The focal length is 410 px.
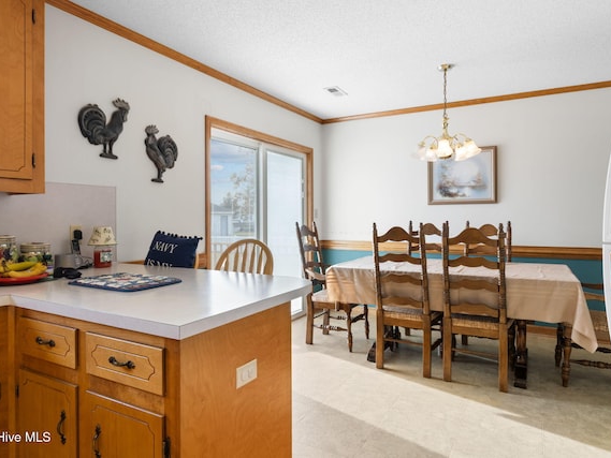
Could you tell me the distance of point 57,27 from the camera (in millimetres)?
2328

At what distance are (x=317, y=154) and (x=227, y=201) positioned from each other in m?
1.76

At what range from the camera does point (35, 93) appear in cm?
193

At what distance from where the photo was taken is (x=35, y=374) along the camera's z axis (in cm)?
149

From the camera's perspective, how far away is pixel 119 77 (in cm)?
269

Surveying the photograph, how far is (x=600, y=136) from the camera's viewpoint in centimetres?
403

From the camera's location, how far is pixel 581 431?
7.62 ft

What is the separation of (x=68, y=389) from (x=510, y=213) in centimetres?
434

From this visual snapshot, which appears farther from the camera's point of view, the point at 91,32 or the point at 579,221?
the point at 579,221

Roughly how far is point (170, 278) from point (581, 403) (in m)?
2.68

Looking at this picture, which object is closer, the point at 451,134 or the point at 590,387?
the point at 590,387

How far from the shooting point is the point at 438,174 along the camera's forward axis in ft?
15.5

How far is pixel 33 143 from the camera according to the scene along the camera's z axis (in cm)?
193

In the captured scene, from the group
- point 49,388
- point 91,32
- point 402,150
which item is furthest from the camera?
point 402,150

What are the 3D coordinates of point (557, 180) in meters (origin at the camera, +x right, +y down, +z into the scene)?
(2.56, -0.49, 4.22)

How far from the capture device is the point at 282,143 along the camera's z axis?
453 centimetres

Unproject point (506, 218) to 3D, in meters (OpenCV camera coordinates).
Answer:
(2.16, -0.12, 4.45)

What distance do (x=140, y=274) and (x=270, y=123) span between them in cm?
268

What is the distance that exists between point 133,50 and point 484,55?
264 centimetres

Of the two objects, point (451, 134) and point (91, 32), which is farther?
point (451, 134)

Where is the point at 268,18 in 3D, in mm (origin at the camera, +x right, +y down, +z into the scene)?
(-234, -1345, 2613)

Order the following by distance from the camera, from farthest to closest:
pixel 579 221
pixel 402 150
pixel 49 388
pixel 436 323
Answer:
pixel 402 150, pixel 579 221, pixel 436 323, pixel 49 388

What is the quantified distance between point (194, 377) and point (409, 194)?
13.5ft
